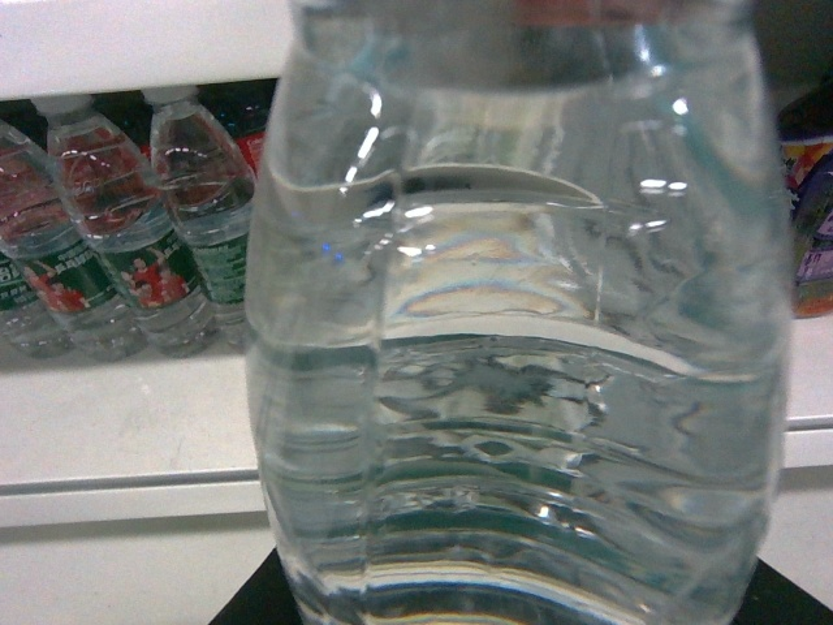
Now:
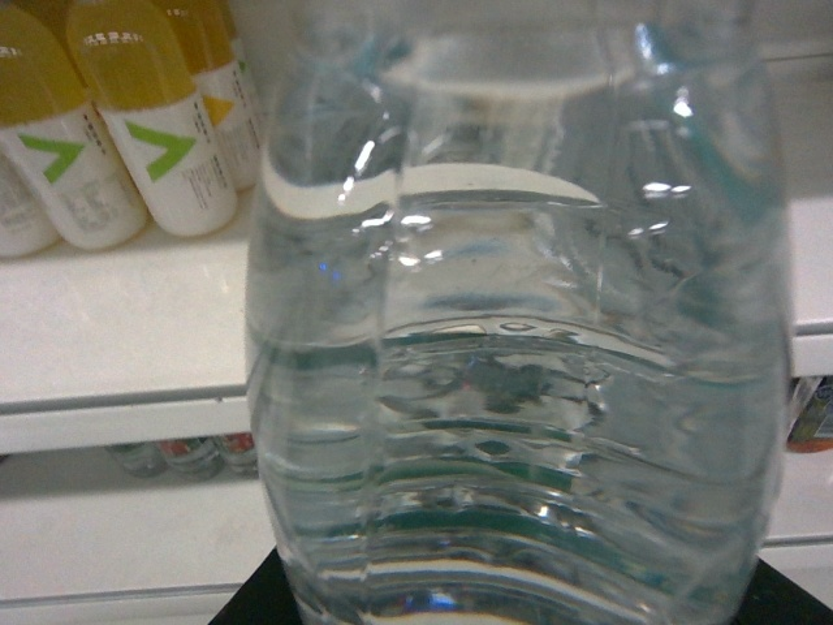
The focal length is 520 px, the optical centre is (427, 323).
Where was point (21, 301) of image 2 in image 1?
out of view
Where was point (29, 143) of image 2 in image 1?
out of view
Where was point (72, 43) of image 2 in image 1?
out of view
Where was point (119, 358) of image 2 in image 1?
out of view
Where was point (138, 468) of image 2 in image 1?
[29, 320]
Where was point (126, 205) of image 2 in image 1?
out of view
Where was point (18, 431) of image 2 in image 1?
out of view
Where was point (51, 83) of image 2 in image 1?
out of view
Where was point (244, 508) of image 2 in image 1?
[168, 379]
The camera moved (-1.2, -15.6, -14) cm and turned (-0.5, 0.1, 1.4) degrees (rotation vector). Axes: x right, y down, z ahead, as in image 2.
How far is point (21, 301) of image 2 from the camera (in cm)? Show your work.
Same point in image 1: out of view, so can't triangulate
Depth ≈ 38.4 cm
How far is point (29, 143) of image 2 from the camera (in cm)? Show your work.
Same point in image 1: out of view, so can't triangulate
Depth ≈ 33.2 cm
